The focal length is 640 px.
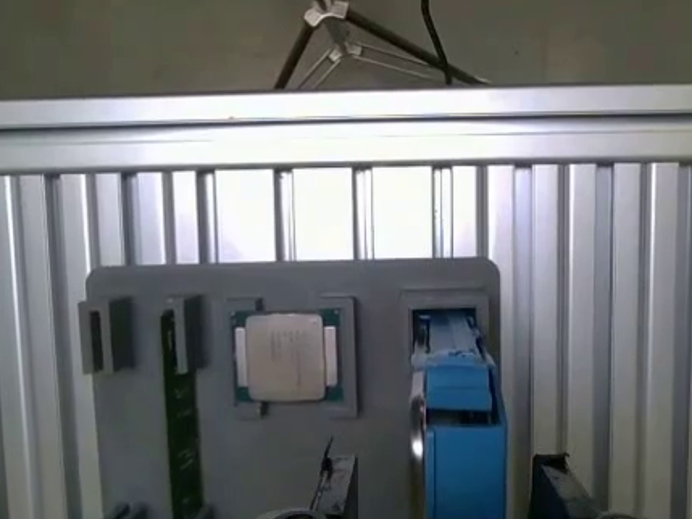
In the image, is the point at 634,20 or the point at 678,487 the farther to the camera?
the point at 634,20

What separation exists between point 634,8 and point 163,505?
106.7cm

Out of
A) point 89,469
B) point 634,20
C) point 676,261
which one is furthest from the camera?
point 634,20

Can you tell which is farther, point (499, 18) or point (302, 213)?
point (499, 18)

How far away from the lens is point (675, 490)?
0.304 metres

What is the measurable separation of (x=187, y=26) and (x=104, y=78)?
0.173 metres

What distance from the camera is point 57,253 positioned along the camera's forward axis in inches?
13.28

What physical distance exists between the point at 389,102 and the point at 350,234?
6.8 centimetres

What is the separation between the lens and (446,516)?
0.162 m

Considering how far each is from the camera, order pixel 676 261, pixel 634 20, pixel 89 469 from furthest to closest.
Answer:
pixel 634 20 > pixel 89 469 > pixel 676 261

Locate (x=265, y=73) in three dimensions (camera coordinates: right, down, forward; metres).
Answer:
(-0.137, -0.318, 1.121)

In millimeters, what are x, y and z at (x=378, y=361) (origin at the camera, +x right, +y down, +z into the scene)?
(16, 50, 312)

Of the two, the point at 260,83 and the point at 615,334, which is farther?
the point at 260,83

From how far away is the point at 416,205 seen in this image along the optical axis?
31.5 centimetres

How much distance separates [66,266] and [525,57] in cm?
91.7

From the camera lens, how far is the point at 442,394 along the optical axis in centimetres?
17.1

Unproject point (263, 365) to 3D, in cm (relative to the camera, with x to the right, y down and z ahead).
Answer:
(-3.9, 5.0, 30.4)

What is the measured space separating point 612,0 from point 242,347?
3.307ft

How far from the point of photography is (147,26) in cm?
114.6

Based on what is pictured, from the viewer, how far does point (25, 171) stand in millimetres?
336

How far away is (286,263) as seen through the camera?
1.039 feet

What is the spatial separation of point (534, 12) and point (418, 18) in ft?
0.638

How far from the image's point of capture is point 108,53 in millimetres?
1155
